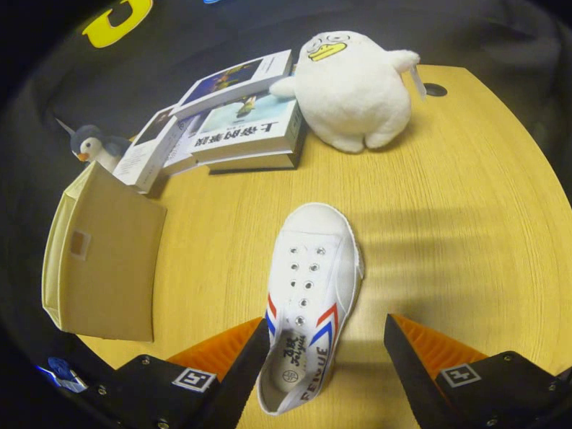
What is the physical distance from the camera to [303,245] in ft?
0.722

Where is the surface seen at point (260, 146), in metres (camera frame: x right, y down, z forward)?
(-0.035, -0.102, 0.298)

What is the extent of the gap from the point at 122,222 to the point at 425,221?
421 millimetres

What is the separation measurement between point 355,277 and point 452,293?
0.111m

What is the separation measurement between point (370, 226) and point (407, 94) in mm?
190

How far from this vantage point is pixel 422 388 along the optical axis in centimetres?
5.7

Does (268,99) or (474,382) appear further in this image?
(268,99)

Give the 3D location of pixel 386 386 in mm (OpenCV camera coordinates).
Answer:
(95, 207, 166)

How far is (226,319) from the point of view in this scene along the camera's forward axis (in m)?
0.270

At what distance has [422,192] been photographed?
0.249 m

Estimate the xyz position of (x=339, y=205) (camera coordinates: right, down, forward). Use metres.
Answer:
(0.064, -0.013, 0.282)

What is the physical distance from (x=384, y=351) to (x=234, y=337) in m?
0.167

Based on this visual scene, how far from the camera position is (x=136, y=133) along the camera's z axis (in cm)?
78.4

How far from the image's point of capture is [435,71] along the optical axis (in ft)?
1.157

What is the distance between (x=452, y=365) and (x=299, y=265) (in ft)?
0.531

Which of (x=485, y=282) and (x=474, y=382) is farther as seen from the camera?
(x=485, y=282)

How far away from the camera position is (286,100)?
0.312m

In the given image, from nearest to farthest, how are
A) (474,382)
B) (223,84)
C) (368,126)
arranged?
(474,382)
(368,126)
(223,84)

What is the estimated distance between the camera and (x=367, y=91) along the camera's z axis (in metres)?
0.215

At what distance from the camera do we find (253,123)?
0.309m

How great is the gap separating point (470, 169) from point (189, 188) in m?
0.452

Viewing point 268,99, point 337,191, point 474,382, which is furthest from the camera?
point 268,99

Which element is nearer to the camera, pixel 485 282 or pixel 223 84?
pixel 485 282
